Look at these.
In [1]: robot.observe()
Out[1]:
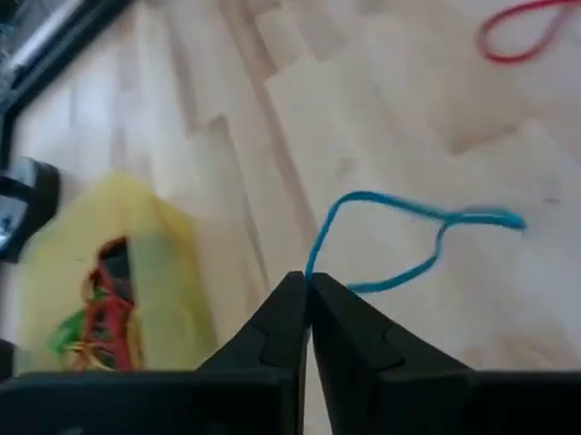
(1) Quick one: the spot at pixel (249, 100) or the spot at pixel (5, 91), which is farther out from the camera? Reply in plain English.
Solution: That's the spot at pixel (5, 91).
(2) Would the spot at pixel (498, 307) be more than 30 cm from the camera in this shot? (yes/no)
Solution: no
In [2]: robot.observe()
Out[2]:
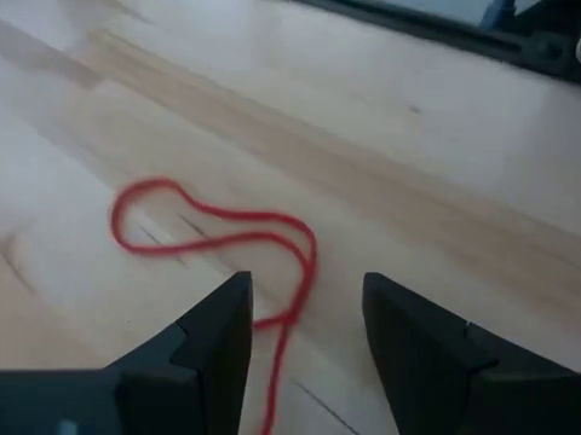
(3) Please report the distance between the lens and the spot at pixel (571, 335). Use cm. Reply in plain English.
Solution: 10.5 cm from the camera.
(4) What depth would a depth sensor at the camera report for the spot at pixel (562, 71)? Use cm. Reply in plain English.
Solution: It's 15.4 cm away.
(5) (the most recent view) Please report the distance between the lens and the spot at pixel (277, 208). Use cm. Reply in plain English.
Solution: Roughly 13.8 cm from the viewpoint.
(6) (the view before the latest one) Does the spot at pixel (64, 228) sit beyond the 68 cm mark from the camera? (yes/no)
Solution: no
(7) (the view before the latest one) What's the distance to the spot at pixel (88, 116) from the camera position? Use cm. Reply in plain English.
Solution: About 45.7 cm from the camera.
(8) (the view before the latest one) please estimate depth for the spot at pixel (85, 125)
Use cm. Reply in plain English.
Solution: It's about 45.6 cm away.
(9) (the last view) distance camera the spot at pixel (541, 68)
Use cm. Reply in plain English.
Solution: Roughly 15.8 cm.
